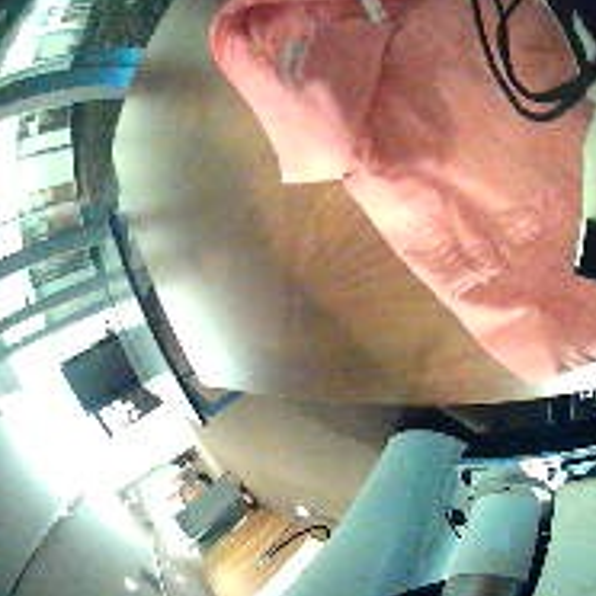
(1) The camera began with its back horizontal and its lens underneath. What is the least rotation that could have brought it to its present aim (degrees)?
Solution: 46
